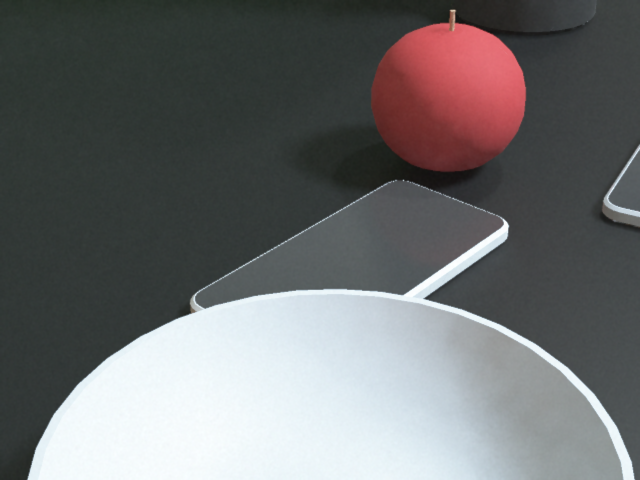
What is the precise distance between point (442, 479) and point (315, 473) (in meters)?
0.043

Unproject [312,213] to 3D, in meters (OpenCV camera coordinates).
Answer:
(-0.004, -0.013, 0.522)

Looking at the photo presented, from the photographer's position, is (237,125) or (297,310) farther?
(237,125)

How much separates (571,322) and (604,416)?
0.118 meters

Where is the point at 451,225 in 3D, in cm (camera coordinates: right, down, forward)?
(6.1, -0.7, 49.5)

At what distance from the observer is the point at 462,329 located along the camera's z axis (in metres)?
0.373

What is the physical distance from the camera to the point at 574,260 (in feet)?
1.585

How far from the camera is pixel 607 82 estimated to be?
657 millimetres

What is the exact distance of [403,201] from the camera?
0.514 m

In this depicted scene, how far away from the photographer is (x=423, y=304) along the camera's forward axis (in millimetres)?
380

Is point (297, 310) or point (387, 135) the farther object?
point (387, 135)

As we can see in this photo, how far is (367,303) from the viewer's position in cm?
38.5

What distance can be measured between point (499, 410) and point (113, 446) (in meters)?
0.128

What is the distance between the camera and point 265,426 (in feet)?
1.228

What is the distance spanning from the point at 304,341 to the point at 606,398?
0.116 meters

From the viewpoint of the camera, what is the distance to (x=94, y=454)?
13.22 inches

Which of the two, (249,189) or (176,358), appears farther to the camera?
(249,189)

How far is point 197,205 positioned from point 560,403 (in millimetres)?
242

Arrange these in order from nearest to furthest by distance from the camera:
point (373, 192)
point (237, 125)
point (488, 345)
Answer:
point (488, 345), point (373, 192), point (237, 125)

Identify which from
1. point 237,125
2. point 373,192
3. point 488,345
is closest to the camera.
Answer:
point 488,345

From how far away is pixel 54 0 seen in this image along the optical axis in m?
0.802

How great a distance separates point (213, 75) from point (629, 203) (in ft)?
0.929

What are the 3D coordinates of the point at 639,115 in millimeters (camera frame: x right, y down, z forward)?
(184, -72, 615)
